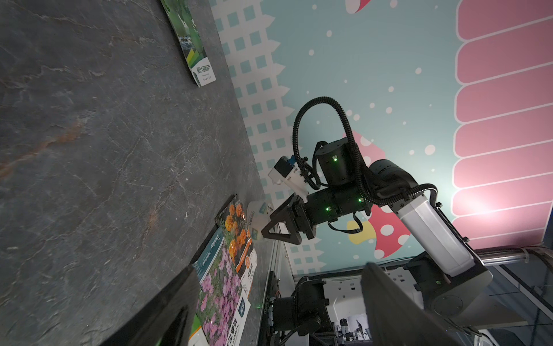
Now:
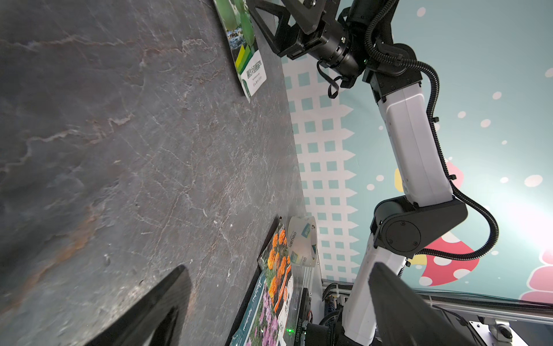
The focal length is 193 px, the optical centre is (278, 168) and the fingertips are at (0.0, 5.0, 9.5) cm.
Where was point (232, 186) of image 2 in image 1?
[186, 150]
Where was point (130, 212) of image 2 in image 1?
[104, 133]
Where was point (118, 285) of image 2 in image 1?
[96, 176]
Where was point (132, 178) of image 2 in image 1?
[105, 111]
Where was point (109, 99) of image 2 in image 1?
[89, 58]
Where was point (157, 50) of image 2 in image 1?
[120, 38]
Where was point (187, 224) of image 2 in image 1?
[147, 160]
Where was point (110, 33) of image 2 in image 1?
[88, 21]
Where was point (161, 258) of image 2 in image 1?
[128, 174]
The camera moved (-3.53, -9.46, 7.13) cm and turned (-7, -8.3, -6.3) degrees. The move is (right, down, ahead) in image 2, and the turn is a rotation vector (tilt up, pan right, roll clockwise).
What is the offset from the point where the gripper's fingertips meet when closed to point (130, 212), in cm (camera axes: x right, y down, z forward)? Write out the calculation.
In image 1: (104, 133)
Lens distortion: small
Corrected for the turn = (104, 133) rotated by (7, 8.3, 6.3) degrees = (150, 97)
Parallax in y = 97 - 212 = -115 px
Pixels from centre = 97 - 168 = -71 px
Depth = (focal length · move down - pixels from centre · move ahead) / parallax = (193 · (-9.46) - (-71) · 7.13) / (-115) = (-1825.78 - (-506.23)) / (-115) = -1319.55 / (-115) = 11.5 cm
Right of the camera = (x - centre x) · depth / focal length = (130 - 278) · 11.5 / 193 = -8.8 cm
Down from the camera = (y - centre y) · depth / focal length = (212 - 168) · 11.5 / 193 = 2.6 cm
From the fingertips = (right, down, depth) - fingertips = (-8.8, 2.6, 11.5) - (0.0, 5.0, 9.5) = (-8.8, -2.4, 2.0) cm
Between the fingers? no
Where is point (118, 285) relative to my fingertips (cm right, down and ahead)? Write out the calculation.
In image 1: (96, 176)
Lens distortion: small
Corrected for the turn = (96, 176) rotated by (7, 8.3, 6.3) degrees = (143, 136)
Parallax in y = 136 - 285 = -149 px
Pixels from centre = 136 - 168 = -32 px
Depth = (focal length · move down - pixels from centre · move ahead) / parallax = (193 · (-9.46) - (-32) · 7.13) / (-149) = (-1825.78 - (-228.16)) / (-149) = -1597.62 / (-149) = 10.7 cm
Right of the camera ≈ -8.9 cm
Down from the camera ≈ 6.1 cm
From the fingertips = (right, down, depth) - fingertips = (-8.9, 6.1, 10.7) - (0.0, 5.0, 9.5) = (-8.9, 1.1, 1.2) cm
Between the fingers? no
